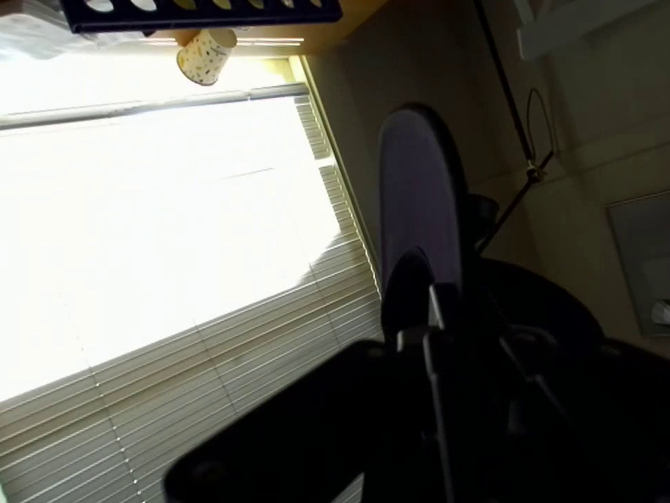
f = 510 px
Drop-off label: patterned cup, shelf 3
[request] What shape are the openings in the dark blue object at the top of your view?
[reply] The openings are rounded, like ovals.
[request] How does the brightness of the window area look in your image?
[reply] Overexposed, washed out to white
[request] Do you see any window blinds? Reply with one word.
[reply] Yes
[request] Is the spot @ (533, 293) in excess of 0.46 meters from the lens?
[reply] No.
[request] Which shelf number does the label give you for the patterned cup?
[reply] Shelf 3
